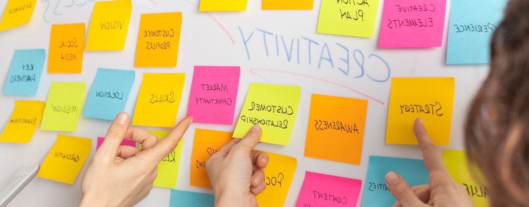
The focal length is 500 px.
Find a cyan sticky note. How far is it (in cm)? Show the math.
Pixel: (109, 93)
Opposite edges: (92, 117), (125, 70)
Span in pixels = √((125 − 92)² + (117 − 70)²) = 57 px
True span ≈ 8.4 cm
Depth = focal length × true span / span in pixels = 500 × 8.4 / 57 = 73.7 cm
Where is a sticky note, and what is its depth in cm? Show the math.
Pixel: (336, 128)
Opposite edges: (332, 160), (339, 97)
Span in pixels = √((339 − 332)² + (160 − 97)²) = 63 px
True span ≈ 7.6 cm
Depth = focal length × true span / span in pixels = 500 × 7.6 / 63 = 60.3 cm
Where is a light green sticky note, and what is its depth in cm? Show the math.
Pixel: (269, 111)
Opposite edges: (237, 138), (300, 87)
Span in pixels = √((300 − 237)² + (138 − 87)²) = 81 px
True span ≈ 10.1 cm
Depth = focal length × true span / span in pixels = 500 × 10.1 / 81 = 62.3 cm
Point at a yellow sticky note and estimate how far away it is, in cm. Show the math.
Pixel: (421, 106)
Opposite edges: (385, 137), (454, 81)
Span in pixels = √((454 − 385)² + (137 − 81)²) = 89 px
True span ≈ 10.0 cm
Depth = focal length × true span / span in pixels = 500 × 10.0 / 89 = 56.2 cm
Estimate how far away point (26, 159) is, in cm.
79.2
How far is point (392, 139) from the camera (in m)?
0.58
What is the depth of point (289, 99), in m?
0.62
